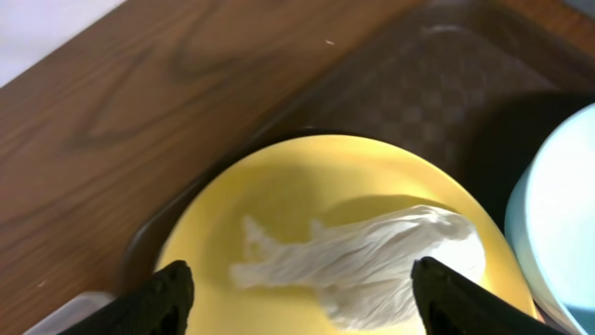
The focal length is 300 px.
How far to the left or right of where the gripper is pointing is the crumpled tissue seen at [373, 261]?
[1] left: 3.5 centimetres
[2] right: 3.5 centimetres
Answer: [2] right: 3.5 centimetres
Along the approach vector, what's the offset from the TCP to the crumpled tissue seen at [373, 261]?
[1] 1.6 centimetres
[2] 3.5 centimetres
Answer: [2] 3.5 centimetres
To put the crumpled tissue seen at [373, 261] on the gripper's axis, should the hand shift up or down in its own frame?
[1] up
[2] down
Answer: [2] down
